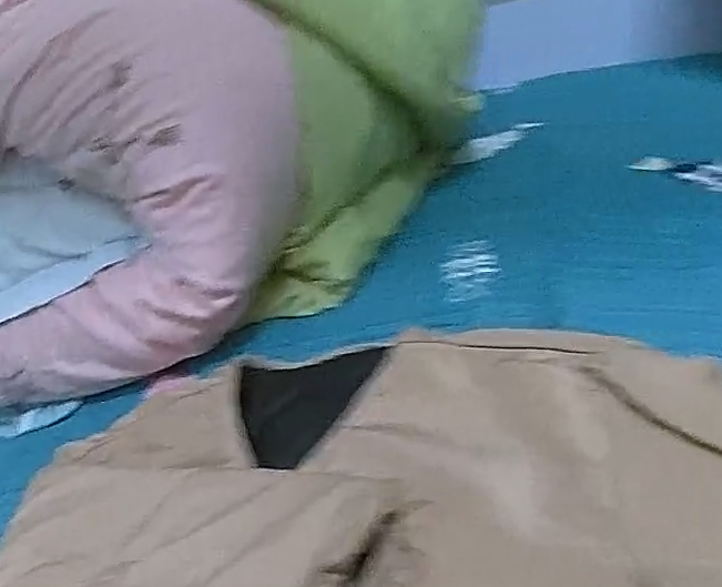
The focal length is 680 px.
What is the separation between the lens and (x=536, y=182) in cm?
67.9

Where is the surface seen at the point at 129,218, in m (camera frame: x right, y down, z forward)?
(-0.218, -0.078, 0.614)

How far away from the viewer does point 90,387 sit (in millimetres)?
632

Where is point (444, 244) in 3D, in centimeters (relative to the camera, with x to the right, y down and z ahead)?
(7.5, -4.5, 62.9)

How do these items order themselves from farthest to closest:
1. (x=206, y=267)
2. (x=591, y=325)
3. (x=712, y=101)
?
(x=712, y=101), (x=206, y=267), (x=591, y=325)

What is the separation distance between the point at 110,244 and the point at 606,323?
0.445m

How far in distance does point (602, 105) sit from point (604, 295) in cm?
45.0

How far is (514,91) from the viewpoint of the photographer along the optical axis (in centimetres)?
100.7

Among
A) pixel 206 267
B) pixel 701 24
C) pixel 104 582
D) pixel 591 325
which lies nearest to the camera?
pixel 104 582

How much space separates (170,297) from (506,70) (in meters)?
0.687

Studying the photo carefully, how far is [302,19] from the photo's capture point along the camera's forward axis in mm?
591

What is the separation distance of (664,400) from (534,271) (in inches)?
8.95

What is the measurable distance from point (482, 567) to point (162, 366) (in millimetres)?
403

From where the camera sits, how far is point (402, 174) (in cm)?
71.5

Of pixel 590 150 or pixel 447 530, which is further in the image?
pixel 590 150

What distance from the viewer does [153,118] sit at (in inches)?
20.95

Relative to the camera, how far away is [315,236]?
24.65 inches

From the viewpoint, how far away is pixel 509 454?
341mm

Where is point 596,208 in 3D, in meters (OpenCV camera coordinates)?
(0.205, -0.082, 0.587)

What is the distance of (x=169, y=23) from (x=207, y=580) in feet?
1.442

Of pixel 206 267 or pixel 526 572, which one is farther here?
pixel 206 267

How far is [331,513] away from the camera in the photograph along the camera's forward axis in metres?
0.340

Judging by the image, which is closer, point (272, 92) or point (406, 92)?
point (272, 92)
